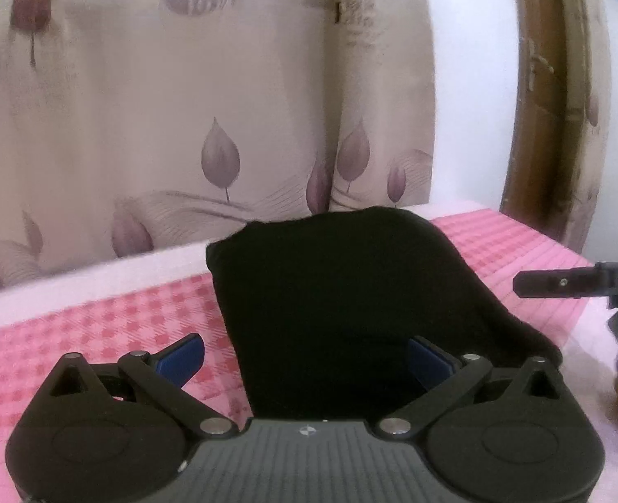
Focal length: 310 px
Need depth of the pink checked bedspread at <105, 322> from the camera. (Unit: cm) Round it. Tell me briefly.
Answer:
About 24 cm.
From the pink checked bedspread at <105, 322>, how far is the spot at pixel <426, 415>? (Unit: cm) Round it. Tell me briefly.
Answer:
I'd say 28 cm.
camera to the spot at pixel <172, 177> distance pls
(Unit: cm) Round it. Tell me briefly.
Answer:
About 34 cm.
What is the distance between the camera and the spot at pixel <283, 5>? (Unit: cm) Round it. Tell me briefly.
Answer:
Looks like 30 cm.
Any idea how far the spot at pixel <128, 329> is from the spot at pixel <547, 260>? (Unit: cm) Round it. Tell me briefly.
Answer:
About 55 cm apart.
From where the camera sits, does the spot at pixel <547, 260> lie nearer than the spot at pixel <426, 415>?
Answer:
no
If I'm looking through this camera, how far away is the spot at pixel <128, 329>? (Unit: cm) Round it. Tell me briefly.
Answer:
The depth is 23 cm.
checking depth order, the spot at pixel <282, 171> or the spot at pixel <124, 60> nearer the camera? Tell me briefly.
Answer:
The spot at pixel <124, 60> is nearer.
